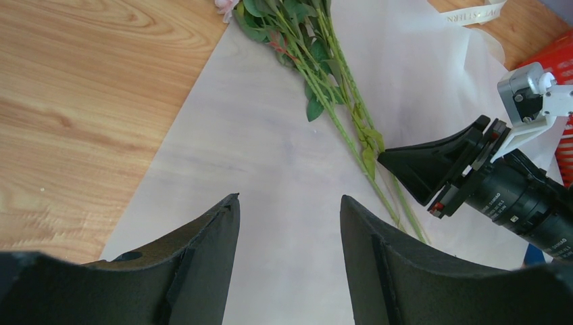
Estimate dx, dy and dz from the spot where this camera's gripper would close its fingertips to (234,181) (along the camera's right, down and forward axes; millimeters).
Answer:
(-58, 0, 154)

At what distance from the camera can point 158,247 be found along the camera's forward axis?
8.0 cm

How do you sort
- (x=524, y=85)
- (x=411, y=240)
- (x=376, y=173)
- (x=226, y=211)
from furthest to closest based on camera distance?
(x=376, y=173) > (x=524, y=85) > (x=226, y=211) > (x=411, y=240)

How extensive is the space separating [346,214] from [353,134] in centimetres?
25.1

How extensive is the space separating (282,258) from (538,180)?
0.837 feet

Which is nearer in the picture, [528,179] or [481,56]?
[528,179]

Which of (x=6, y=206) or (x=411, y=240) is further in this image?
(x=6, y=206)

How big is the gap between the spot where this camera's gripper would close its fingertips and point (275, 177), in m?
0.173

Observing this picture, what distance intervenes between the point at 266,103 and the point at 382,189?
187 millimetres

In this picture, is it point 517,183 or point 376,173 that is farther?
point 376,173

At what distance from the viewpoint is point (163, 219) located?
274 millimetres

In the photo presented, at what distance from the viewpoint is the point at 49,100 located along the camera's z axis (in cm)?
24.5

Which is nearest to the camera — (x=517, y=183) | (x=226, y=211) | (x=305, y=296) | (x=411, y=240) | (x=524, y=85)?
(x=411, y=240)

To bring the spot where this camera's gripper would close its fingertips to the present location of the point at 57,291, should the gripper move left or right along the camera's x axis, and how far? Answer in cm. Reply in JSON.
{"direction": "left", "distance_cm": 2.9}

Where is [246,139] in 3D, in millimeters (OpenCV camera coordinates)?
(-48, -27, 312)

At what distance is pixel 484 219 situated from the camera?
0.457 m

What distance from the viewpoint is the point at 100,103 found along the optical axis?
10.23 inches

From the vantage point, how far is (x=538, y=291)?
0.113ft

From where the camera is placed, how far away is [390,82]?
1.299 feet

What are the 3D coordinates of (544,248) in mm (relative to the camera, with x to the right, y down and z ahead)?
(224, 74, 255)

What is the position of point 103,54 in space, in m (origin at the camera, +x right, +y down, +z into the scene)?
(-0.172, -0.101, 0.263)

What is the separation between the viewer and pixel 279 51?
1.036 feet

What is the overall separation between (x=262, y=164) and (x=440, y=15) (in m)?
0.361

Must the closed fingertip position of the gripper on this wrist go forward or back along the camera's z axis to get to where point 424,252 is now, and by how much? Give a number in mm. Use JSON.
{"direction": "back", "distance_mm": 69}

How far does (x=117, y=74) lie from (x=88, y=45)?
1.33 inches

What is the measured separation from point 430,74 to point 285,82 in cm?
23.4

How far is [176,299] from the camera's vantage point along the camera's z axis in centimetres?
6.7
